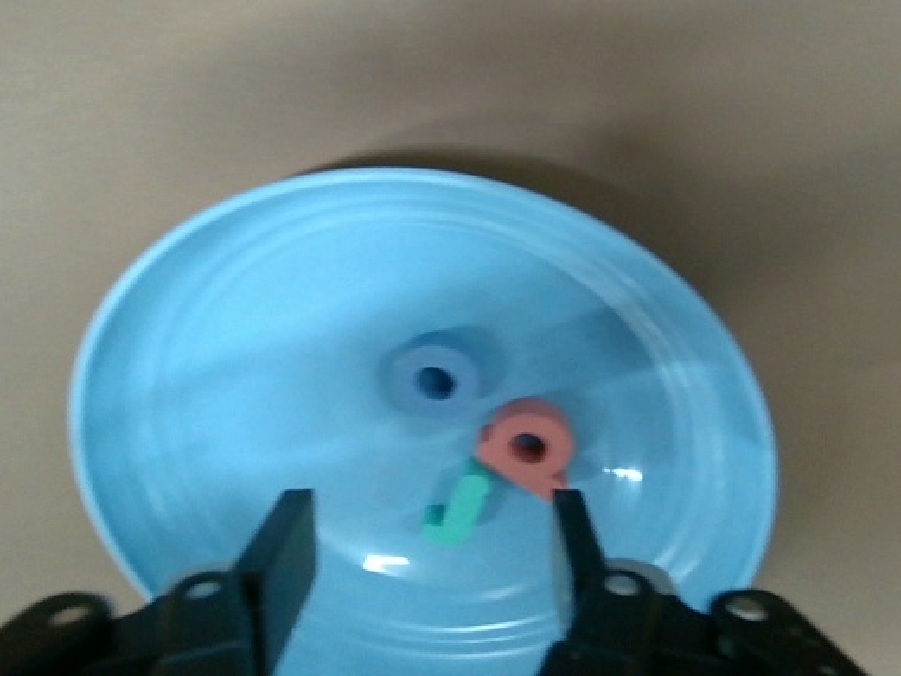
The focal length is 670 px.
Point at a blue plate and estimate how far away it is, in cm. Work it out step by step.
Position in the image: (239, 377)
Opposite edges: (71, 421), (768, 421)
Apparent size = 768 - 71 = 697 px
Physical size ≈ 18.9 cm
Distance = focal length · physical size / apparent size = 670 · 18.9 / 697 = 18.2 cm
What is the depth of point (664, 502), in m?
0.196
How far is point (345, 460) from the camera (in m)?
0.206
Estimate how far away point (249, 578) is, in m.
0.120
